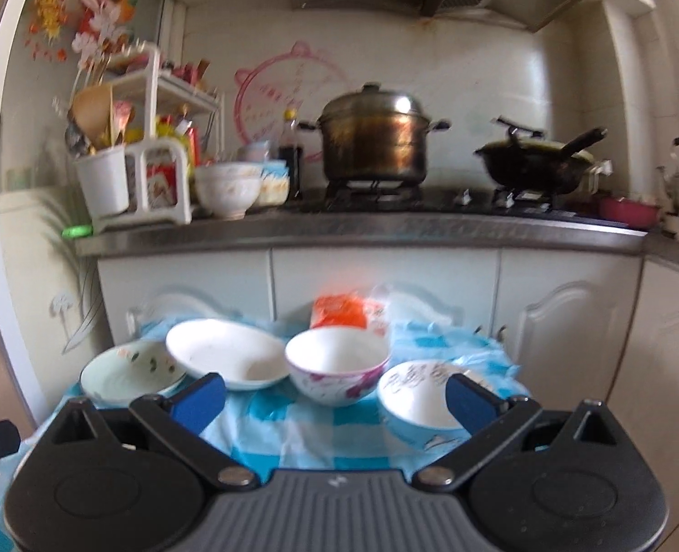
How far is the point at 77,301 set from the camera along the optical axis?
0.576 meters

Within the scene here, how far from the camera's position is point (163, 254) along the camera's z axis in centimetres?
55.2

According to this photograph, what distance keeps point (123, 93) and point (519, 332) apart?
0.881 metres

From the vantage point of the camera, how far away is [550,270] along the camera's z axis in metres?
0.537

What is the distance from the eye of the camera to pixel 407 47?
0.875 m

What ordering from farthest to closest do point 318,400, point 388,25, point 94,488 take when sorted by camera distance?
point 388,25, point 318,400, point 94,488

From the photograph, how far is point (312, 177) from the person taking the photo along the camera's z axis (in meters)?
0.907

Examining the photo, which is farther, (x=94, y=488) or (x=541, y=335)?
(x=541, y=335)

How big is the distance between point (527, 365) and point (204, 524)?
0.688 meters

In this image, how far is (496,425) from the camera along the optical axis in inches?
2.83

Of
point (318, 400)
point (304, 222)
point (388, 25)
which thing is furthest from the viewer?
point (388, 25)

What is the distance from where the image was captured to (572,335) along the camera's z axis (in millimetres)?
568

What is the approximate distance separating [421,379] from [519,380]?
383 millimetres

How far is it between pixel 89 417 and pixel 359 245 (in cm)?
49.0

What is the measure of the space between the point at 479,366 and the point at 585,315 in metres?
0.339

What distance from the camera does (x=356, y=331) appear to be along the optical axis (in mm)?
440

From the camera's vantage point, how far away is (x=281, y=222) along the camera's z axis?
51.1 cm

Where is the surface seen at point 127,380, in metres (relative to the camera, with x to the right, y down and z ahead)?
(-0.290, 0.138, 0.381)

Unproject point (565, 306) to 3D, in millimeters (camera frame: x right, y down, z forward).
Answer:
(439, 52, 553)

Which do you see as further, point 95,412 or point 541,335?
point 541,335

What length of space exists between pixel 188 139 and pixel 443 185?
73.8cm

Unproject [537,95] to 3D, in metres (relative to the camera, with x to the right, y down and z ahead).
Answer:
(0.666, -0.622, 0.889)
